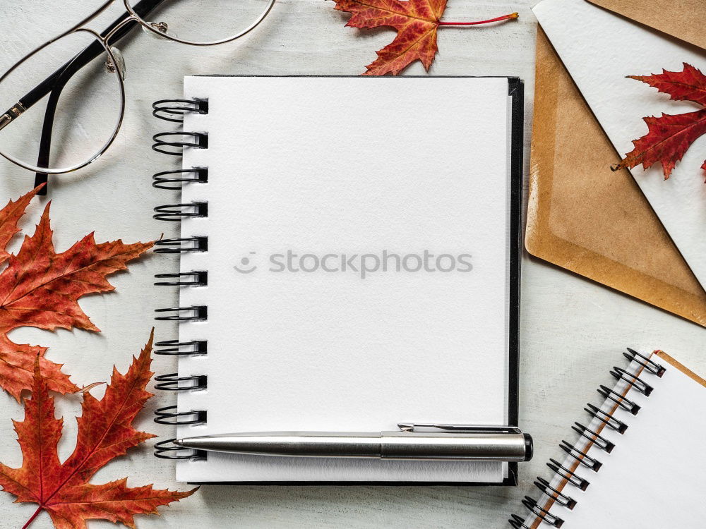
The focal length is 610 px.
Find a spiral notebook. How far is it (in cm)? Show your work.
Position in the image: (344, 268)
Opposite edges: (313, 482), (369, 79)
Apparent size = sqrt((369 - 313)**2 + (482 - 79)**2) = 407 px
Actual size ~ 15.9 cm
Depth = focal length * actual size / apparent size = 610 * 15.9 / 407 = 23.8 cm
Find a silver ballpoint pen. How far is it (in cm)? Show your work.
Position in the image: (380, 442)
Opposite edges: (174, 442), (530, 442)
Apparent size = 530 - 174 = 356 px
Actual size ~ 13.2 cm
Depth = focal length * actual size / apparent size = 610 * 13.2 / 356 = 22.6 cm
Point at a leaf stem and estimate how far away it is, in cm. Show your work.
Position in the image: (483, 22)
Opposite edges: (439, 25), (519, 16)
Apparent size = sqrt((519 - 439)**2 + (25 - 16)**2) = 81 px
Actual size ~ 3.3 cm
Depth = focal length * actual size / apparent size = 610 * 3.3 / 81 = 24.9 cm
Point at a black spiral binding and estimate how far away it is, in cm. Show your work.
Position in the image: (180, 277)
Opposite edges: (180, 99), (180, 458)
Apparent size = 458 - 99 = 359 px
Actual size ~ 14.0 cm
Depth = focal length * actual size / apparent size = 610 * 14.0 / 359 = 23.8 cm
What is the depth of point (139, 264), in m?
0.248
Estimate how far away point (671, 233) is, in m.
0.241
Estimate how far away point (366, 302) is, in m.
0.236
